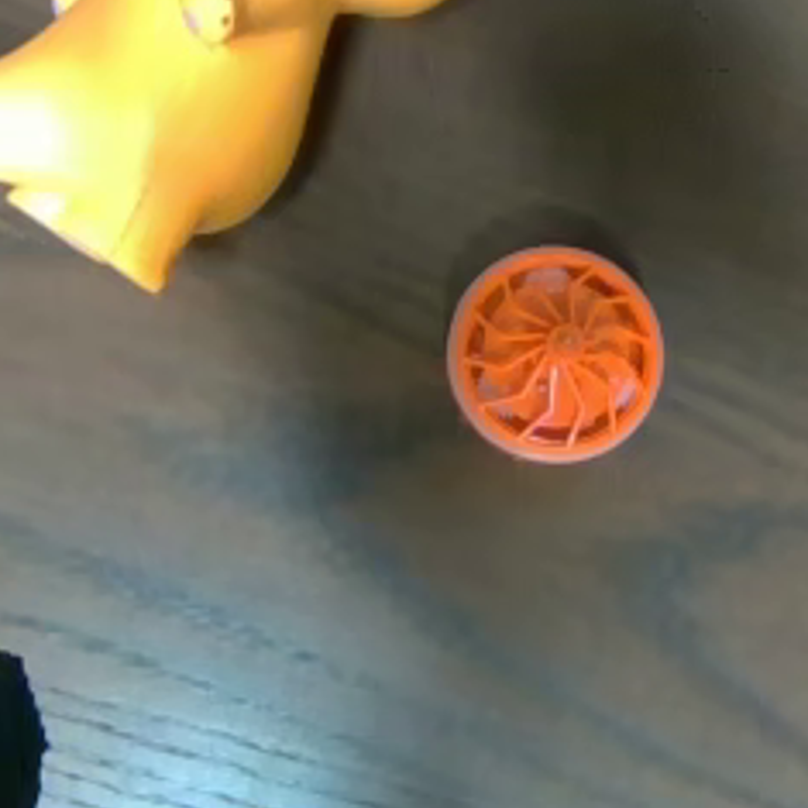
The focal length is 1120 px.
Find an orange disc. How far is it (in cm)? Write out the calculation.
Location: (558, 331)
Endpoints: (448, 355), (661, 355)
Size in pixels = 661 − 448 = 213 px
Physical size ≈ 5.1 cm
Depth = focal length × physical size / size in pixels = 1120 × 5.1 / 213 = 26.8 cm
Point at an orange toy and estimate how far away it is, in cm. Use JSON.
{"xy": [132, 115], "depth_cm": 22.5}
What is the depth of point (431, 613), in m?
0.273
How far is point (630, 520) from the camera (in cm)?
28.5
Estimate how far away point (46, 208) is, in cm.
22.9
